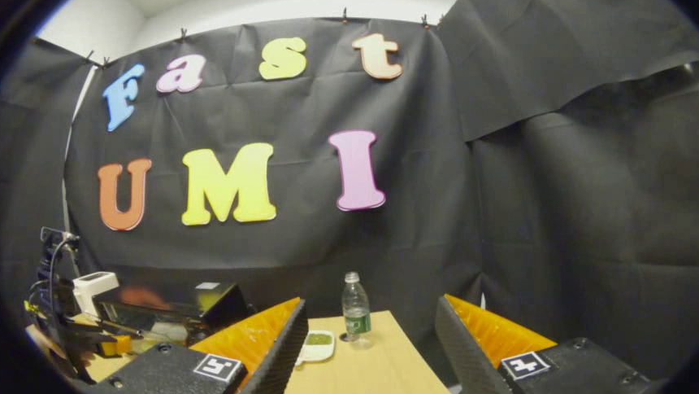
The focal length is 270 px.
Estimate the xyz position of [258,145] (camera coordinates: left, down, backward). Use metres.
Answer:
(0.331, -0.210, -0.886)

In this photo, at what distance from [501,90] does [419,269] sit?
2.525 ft

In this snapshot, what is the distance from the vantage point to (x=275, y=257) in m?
0.832

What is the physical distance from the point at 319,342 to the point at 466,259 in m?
0.651

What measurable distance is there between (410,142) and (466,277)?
0.633 metres

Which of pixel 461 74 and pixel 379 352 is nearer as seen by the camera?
pixel 379 352

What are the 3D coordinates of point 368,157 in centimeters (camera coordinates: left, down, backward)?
(-6.6, -15.8, -90.9)

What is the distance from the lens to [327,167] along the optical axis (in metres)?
0.898

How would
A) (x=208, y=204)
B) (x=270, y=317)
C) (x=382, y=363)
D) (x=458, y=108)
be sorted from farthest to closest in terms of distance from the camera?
(x=458, y=108)
(x=208, y=204)
(x=382, y=363)
(x=270, y=317)

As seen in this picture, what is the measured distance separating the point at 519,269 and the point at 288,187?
32.90 inches

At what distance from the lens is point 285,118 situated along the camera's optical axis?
3.009ft

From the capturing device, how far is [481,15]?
0.689m

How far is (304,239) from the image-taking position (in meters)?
0.850

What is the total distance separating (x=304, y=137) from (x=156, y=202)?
633 millimetres

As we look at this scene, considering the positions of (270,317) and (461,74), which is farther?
(461,74)

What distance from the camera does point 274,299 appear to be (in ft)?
2.658

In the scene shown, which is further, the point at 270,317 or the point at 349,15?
the point at 349,15

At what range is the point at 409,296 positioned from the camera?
2.859ft

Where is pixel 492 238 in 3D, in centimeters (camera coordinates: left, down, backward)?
(-51.6, 17.0, -83.8)

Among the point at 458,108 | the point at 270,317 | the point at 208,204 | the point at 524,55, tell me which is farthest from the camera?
the point at 458,108

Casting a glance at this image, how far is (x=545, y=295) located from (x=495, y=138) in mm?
610

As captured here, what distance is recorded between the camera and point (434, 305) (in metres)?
0.877

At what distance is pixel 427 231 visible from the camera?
908 mm
